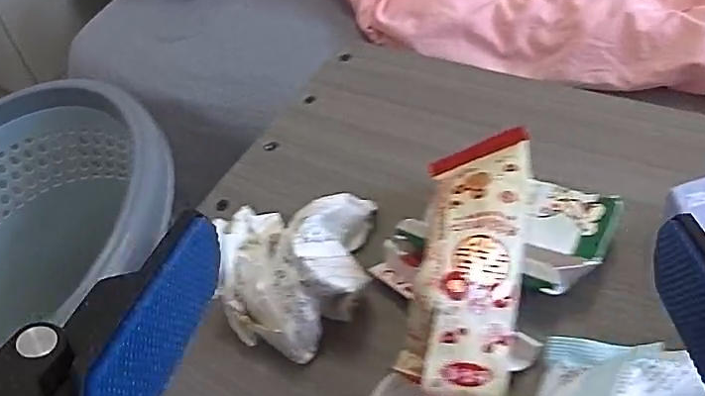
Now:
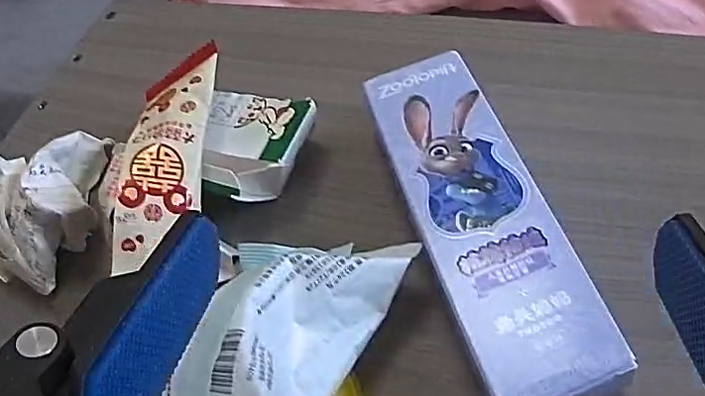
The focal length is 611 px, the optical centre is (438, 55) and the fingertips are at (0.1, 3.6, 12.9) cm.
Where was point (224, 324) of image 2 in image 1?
out of view
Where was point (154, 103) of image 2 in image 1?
[455, 182]
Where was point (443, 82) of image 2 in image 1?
out of view
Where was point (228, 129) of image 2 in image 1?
[534, 219]
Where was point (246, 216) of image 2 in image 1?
[535, 303]
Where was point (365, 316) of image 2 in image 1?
out of view
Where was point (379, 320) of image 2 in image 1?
out of view
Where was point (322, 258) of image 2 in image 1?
[662, 363]
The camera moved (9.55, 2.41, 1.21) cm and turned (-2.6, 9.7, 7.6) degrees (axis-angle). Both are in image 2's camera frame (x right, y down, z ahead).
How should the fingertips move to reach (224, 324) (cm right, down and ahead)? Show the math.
Same point in image 1: out of view, so can't triangulate
Estimated depth ≈ 15.5 cm
Right of the camera ≈ -6.1 cm
Down from the camera ≈ 7.7 cm
From the fingertips = (right, down, depth) - fingertips = (-6.1, 7.7, 15.5) - (0.1, 3.6, 12.9) = (-6.2, 4.1, 2.6) cm
Is that point where the fingertips would close? no
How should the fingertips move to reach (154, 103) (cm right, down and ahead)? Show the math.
Same point in image 1: (455, 182)
Lens distortion: too large to triangulate
Estimated depth ≈ 24.1 cm
Right of the camera ≈ -12.2 cm
Down from the camera ≈ 2.1 cm
From the fingertips = (right, down, depth) - fingertips = (-12.2, 2.1, 24.1) - (0.1, 3.6, 12.9) = (-12.3, -1.5, 11.2) cm
Is that point where the fingertips would close? no
